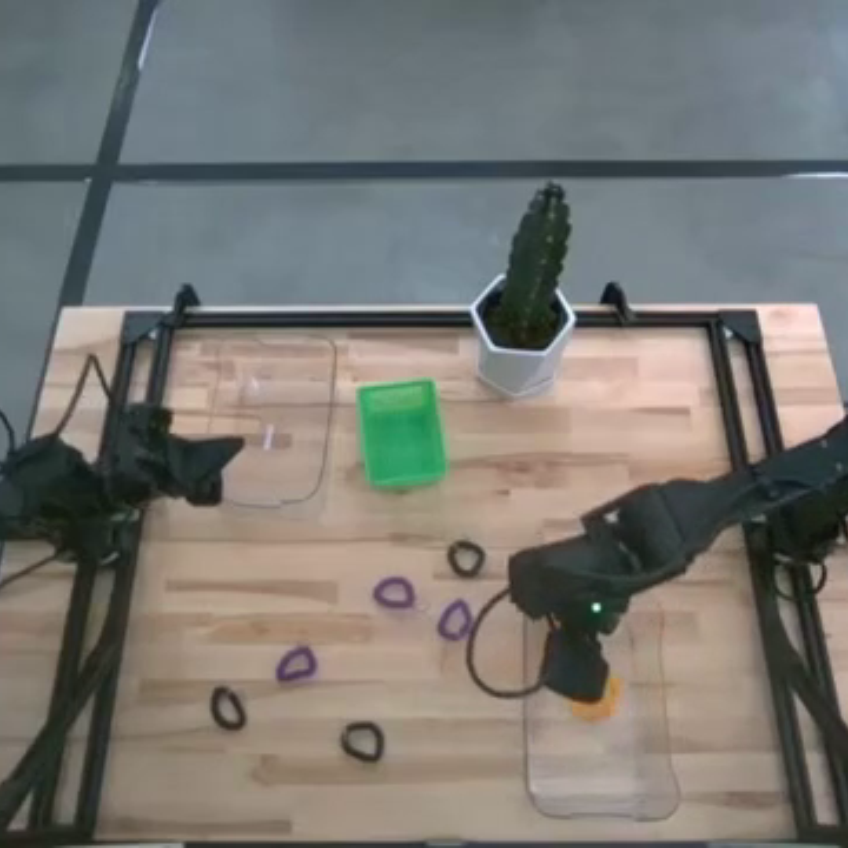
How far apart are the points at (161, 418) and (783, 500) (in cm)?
65.1
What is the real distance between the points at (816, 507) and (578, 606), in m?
0.318
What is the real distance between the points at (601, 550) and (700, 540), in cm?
8.5
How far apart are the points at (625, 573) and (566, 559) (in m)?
0.053
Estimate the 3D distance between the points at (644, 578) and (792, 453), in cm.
16.5
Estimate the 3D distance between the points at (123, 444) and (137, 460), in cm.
2.4
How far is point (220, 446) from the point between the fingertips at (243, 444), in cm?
2.6
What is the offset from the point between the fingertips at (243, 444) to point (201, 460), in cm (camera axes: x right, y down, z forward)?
-4.3, 1.8, -1.4
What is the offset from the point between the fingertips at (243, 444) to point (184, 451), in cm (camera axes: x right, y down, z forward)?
-6.2, 0.7, -1.2
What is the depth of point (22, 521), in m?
0.824
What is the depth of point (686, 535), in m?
0.628
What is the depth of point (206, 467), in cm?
81.7
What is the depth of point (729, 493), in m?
0.639
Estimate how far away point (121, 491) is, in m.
0.820
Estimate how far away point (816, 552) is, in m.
0.898
